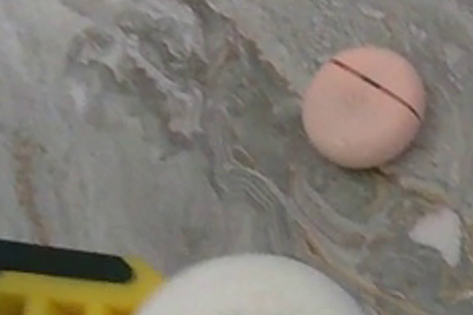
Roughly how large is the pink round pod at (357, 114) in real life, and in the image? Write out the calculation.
True size ≈ 4.9 cm
Edges: (320, 152), (409, 63)
Size in the image = √((409 - 320)² + (152 - 63)²) = 126 px
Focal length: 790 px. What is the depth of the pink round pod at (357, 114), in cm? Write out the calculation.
Distance = focal length × true size / size in the image = 790 × 4.9 / 126 = 30.7 cm
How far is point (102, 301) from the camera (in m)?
0.156
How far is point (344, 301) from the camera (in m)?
0.144
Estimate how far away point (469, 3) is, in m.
0.332
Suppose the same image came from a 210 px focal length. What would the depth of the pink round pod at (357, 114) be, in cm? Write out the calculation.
Distance = focal length × true size / size in the image = 210 × 4.9 / 126 = 8.2 cm
